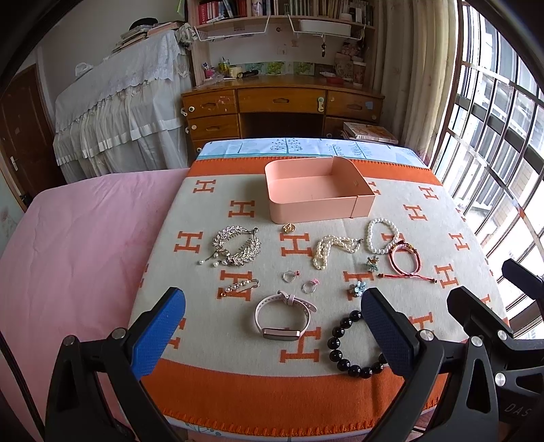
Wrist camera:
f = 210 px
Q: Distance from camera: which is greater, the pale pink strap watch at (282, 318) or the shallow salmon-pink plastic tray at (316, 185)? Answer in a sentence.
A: That's the shallow salmon-pink plastic tray.
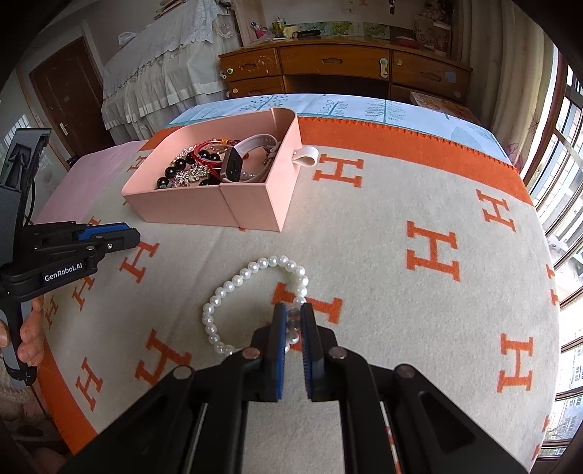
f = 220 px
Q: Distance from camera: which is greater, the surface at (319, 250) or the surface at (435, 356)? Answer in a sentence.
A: That's the surface at (319, 250).
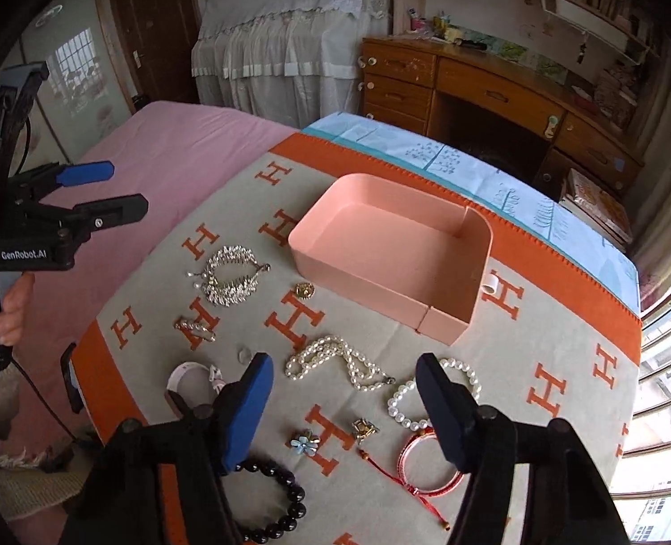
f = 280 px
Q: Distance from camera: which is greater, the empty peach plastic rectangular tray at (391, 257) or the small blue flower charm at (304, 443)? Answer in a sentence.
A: That's the empty peach plastic rectangular tray.
